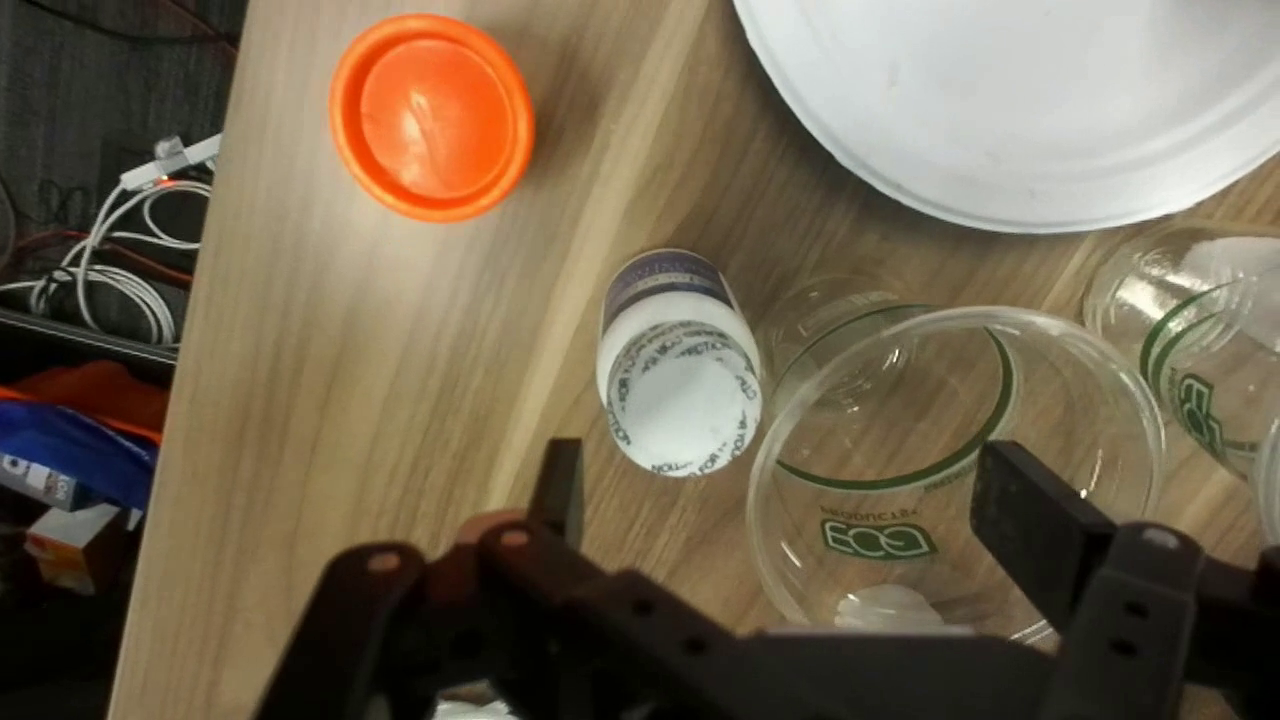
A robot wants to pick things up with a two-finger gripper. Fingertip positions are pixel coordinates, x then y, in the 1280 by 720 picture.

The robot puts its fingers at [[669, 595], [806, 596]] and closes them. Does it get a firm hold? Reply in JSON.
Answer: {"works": false, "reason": "misses"}

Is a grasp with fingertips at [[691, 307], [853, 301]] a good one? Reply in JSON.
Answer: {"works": false, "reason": "finger_hits_object"}

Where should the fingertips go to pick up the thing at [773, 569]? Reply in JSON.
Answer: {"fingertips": [[692, 482], [807, 457]]}

